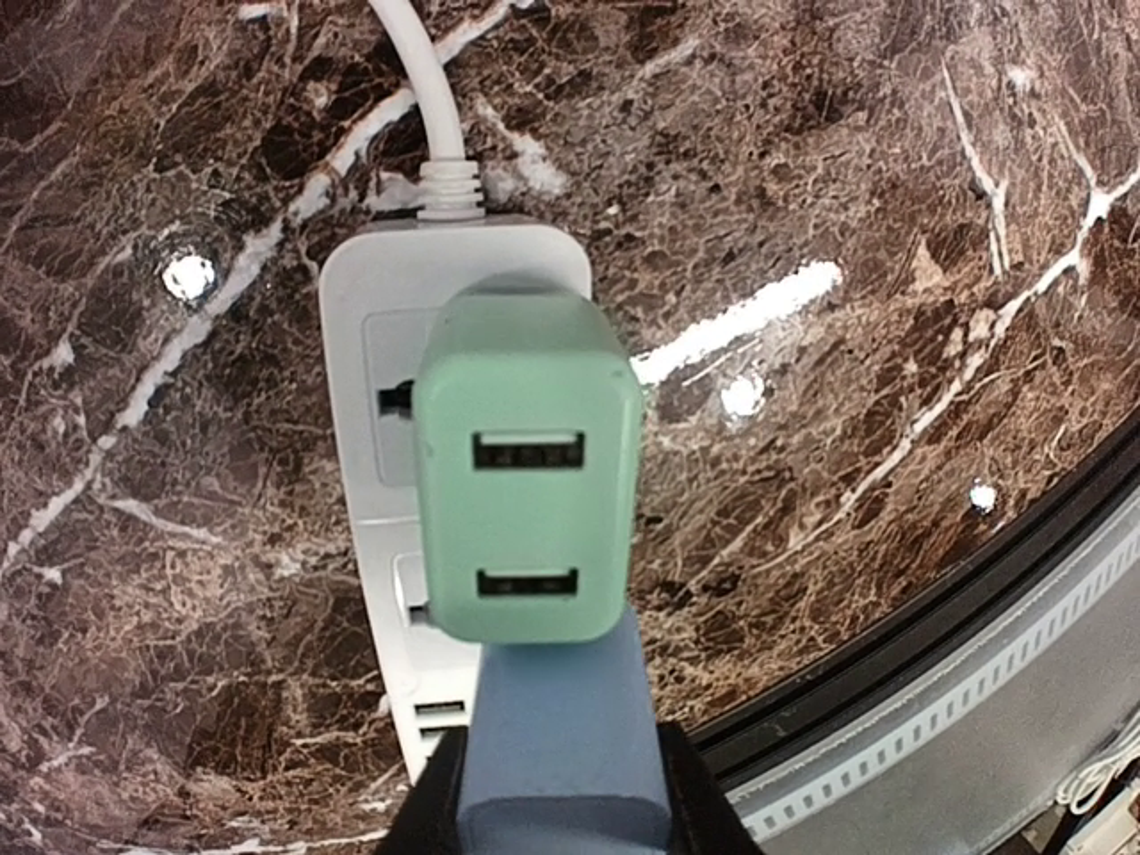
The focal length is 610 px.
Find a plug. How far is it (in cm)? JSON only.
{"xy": [528, 392], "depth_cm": 6.5}
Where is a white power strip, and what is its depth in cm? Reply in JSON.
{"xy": [389, 276], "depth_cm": 10.0}
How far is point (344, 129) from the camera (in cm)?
11.5
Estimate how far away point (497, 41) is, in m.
0.113
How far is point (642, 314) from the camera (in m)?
0.143
